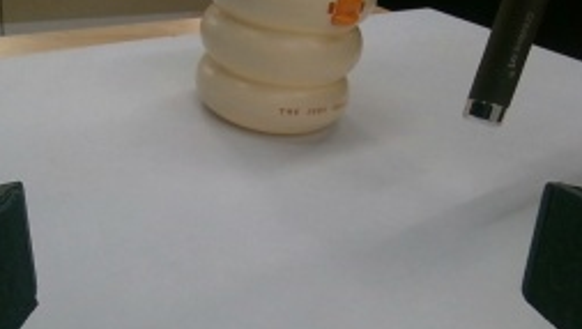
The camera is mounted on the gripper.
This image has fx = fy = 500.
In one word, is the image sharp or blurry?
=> Blurry
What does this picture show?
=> A cream-coloured, ridged container with an orange design stands on a white surface, with a dark stick-like object at the upper right and dark gripper fingers at both sides.
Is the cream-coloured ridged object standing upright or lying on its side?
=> It is standing upright.
Is the surface at (58, 311) at a shallower depth than the surface at (360, 215)? (yes/no)
=> Yes.
Checking: how far is the surface at (465, 304) from my camera right now?
=> About 216 mm from the camera.
